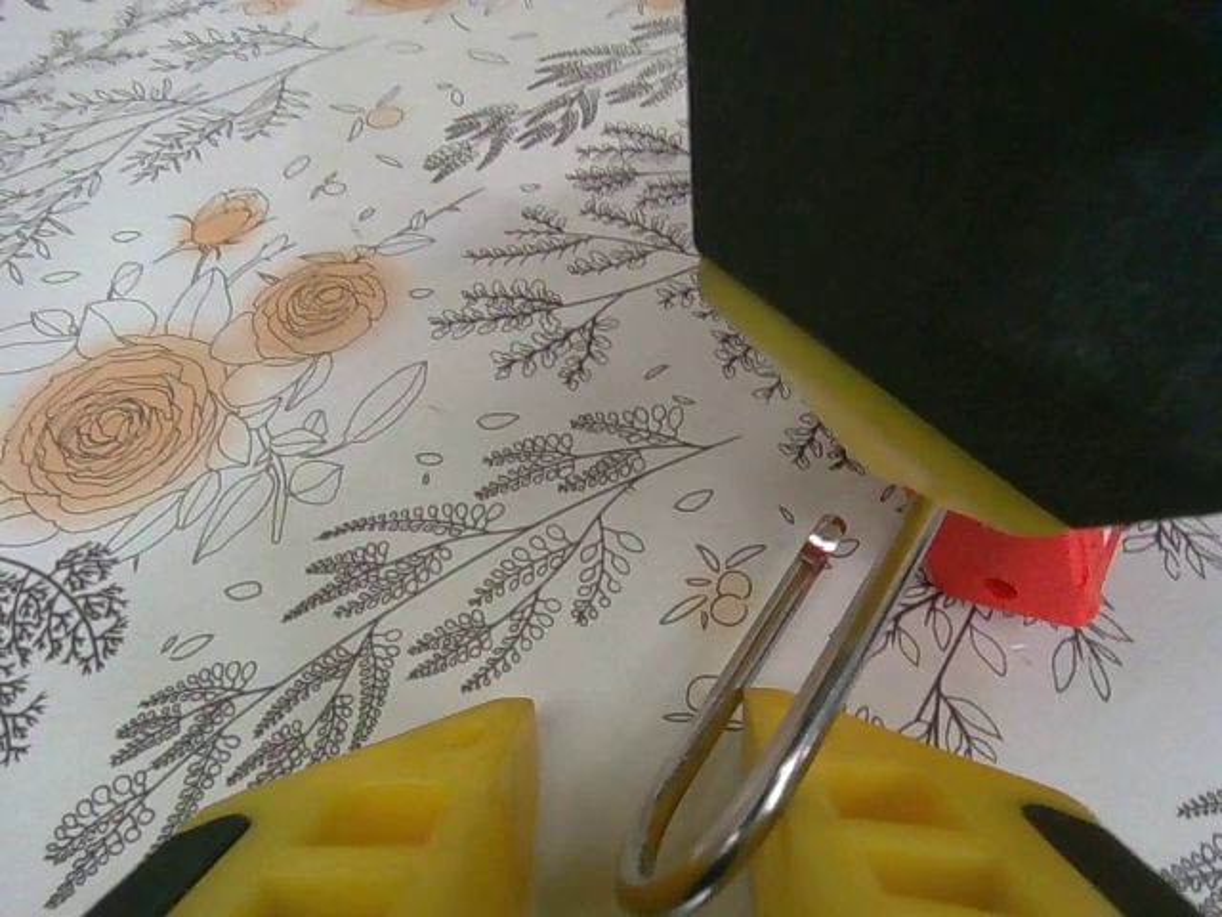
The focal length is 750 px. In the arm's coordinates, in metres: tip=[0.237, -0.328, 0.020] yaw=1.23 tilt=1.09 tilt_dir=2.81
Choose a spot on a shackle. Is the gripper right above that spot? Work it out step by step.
Shackle: pixel (841, 660)
Going straight down, the gripper lands at: (633, 743)
Error right in the image ~ 0.023 m
Error up in the image ~ 0.003 m
Image right, in the arm's axes = (cos(yaw), sin(yaw)) = (cos(1.23), sin(1.23)) = (0.334, 0.942)
Image up, in the arm's axes = (-sin(yaw), cos(yaw)) = (-0.942, 0.334)
Move = error right * image right + error up * image up = 0.023 * (0.334, 0.942) + 0.003 * (-0.942, 0.334) = (0.005, 0.023) m
Goal = tip + move = (0.237, -0.328) + (0.005, 0.023) = (0.242, -0.305) m
Distance to move = sqrt(0.005**2 + 0.023**2) = 0.024 m
Lined up (within 0.02 m)? 0.024 >= 0.02, so no
